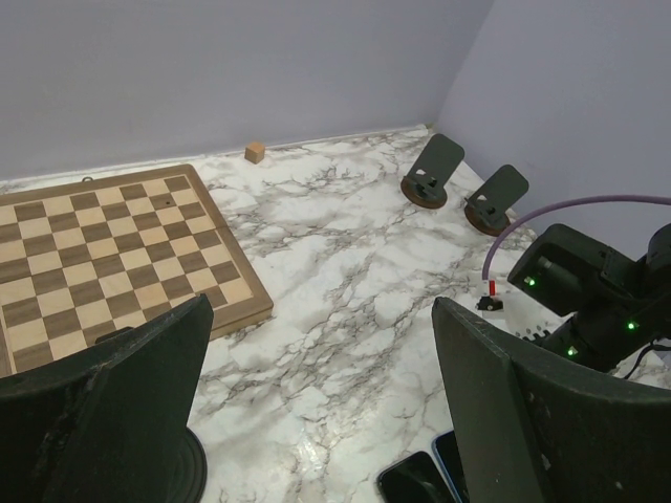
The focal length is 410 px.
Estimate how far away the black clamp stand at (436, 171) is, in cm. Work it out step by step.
Physical size ≈ 12.7 cm
Edges: (415, 204), (455, 144)
Size in the image = √((455 - 415)² + (204 - 144)²) = 72 px
Distance = focal length × physical size / size in the image = 410 × 12.7 / 72 = 72.3 cm
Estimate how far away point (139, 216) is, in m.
0.552
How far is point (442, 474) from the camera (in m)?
0.460
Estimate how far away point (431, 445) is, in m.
0.479
